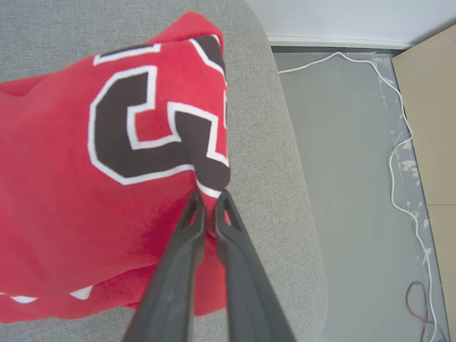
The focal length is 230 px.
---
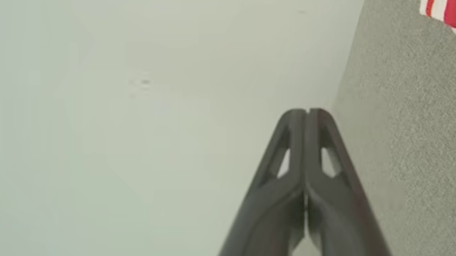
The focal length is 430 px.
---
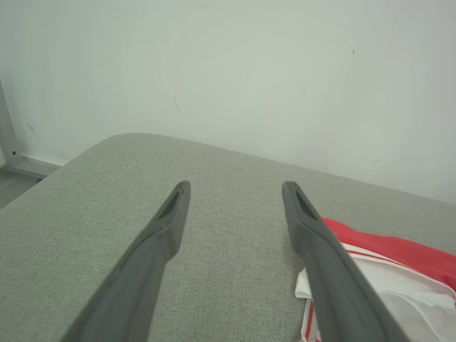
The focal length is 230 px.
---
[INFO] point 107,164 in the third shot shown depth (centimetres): 36
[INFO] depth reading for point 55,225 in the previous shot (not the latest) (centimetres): 82
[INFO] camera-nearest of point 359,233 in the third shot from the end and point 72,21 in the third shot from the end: point 72,21 in the third shot from the end
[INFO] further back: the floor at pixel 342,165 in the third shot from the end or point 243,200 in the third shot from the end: floor at pixel 342,165 in the third shot from the end
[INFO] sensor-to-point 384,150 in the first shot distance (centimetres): 74
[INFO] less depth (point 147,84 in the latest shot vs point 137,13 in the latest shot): point 137,13 in the latest shot
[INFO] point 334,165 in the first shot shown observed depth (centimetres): 68
